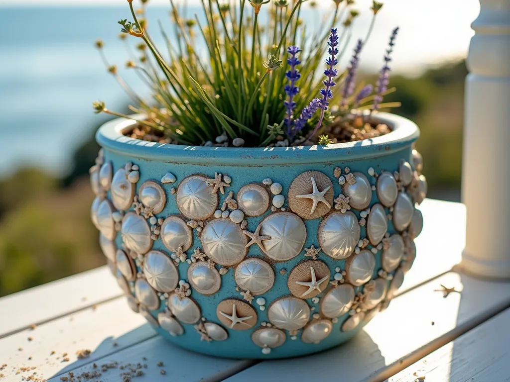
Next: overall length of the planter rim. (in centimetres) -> That's around 29.8 cm.
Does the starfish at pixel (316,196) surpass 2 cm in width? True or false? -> True
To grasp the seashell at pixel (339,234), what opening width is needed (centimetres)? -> Close to 4.0 cm.
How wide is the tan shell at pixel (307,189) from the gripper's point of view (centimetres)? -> That'd be about 4.3 cm.
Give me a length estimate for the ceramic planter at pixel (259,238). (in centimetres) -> Approximately 30.5 cm.
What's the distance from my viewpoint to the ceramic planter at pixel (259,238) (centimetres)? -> It's 82.7 cm away.
